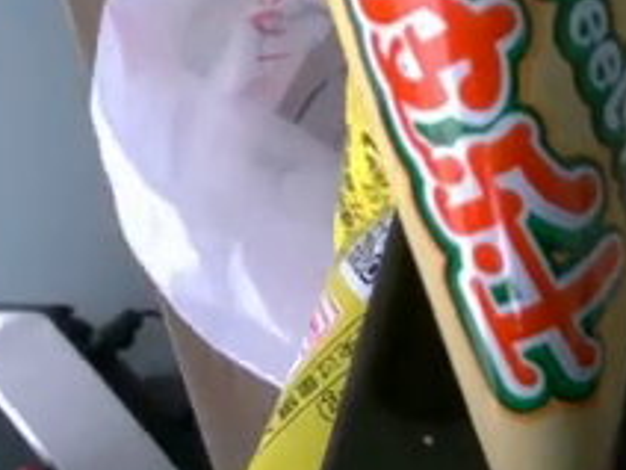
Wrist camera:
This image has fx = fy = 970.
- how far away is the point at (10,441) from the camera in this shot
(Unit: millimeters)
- 1031 millimeters
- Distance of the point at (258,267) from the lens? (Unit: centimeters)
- 31 centimeters
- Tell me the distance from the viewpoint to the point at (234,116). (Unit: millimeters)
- 387 millimeters
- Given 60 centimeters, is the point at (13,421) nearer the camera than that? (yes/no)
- no
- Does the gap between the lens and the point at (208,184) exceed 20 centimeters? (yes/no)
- yes
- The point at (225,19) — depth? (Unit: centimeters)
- 38 centimeters
